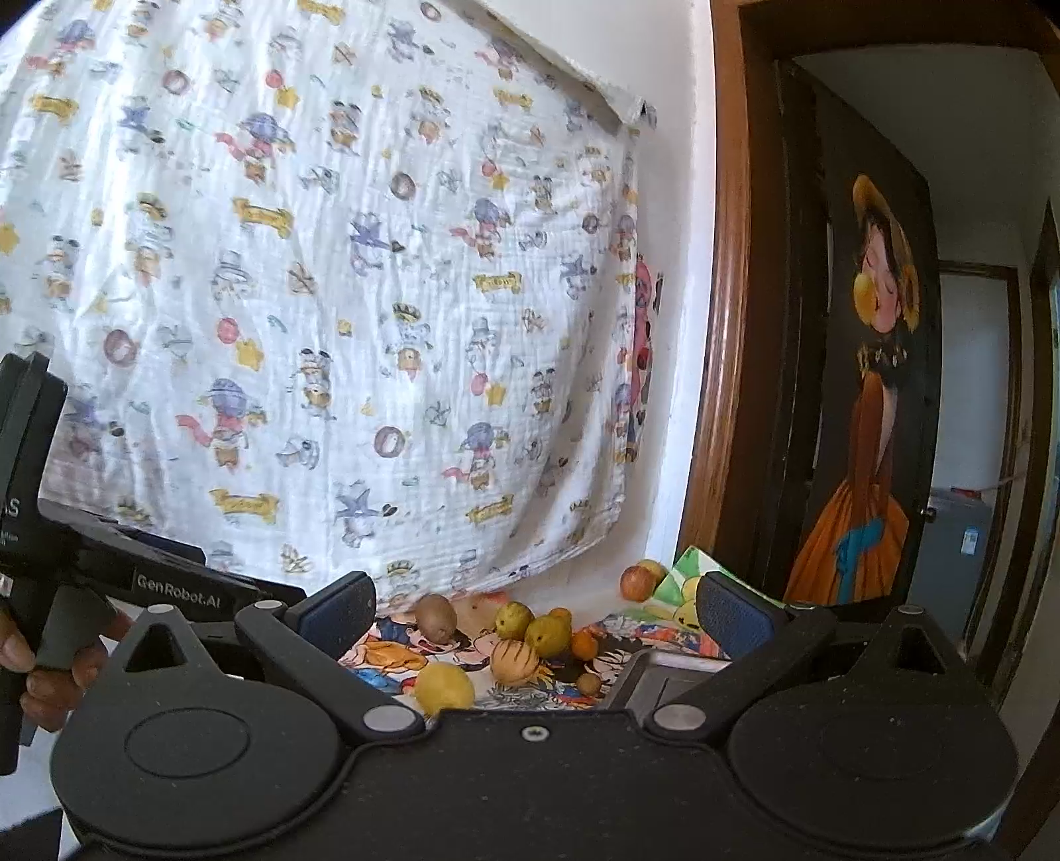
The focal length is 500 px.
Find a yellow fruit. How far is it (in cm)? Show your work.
Position in the image: (550, 635)
Edge pixels: (534, 619), (564, 651)
Size in pixels = √((564 - 534)² + (651 - 619)²) = 44 px
Actual size ≈ 5.3 cm
Depth = focal length × actual size / size in pixels = 500 × 5.3 / 44 = 60.2 cm
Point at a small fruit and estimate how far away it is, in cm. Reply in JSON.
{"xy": [443, 685], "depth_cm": 41.3}
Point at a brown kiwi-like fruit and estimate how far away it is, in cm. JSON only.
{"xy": [436, 617], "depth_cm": 56.9}
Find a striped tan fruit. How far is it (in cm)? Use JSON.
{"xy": [513, 661], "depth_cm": 49.4}
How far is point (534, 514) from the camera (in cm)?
71.9
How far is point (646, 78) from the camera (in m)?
0.78
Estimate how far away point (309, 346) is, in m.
0.46
